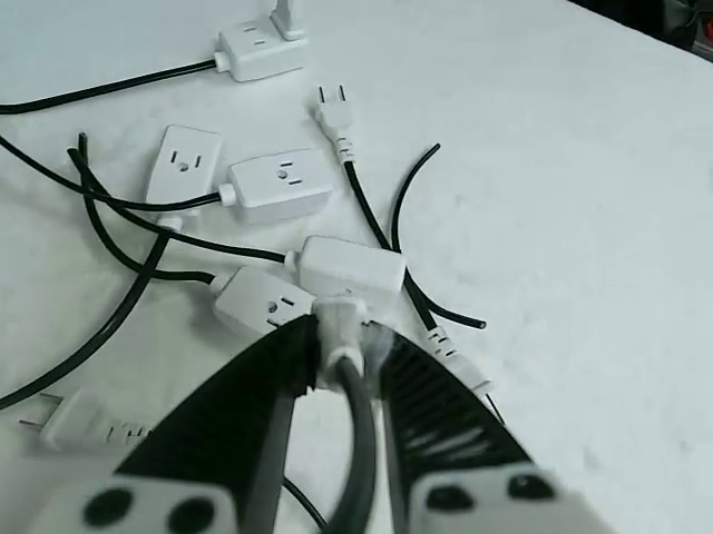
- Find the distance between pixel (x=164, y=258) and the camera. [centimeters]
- 24.8 centimeters, roughly.
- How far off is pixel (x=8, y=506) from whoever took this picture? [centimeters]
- Approximately 19.4 centimeters.
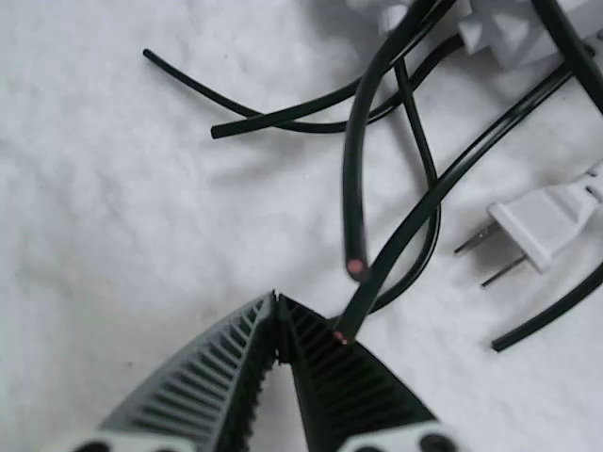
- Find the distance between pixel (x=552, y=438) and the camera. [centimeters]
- 12.1 centimeters, roughly.
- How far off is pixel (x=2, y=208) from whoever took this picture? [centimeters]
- Approximately 16.4 centimeters.
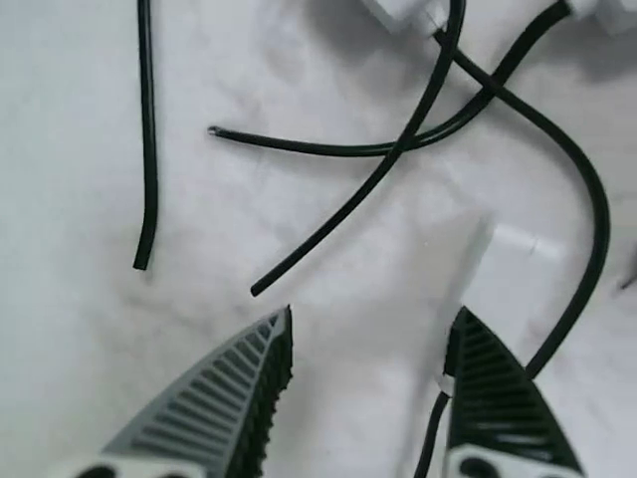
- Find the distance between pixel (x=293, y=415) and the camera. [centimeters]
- 17.1 centimeters, roughly.
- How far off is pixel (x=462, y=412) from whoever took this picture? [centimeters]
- Approximately 8.5 centimeters.
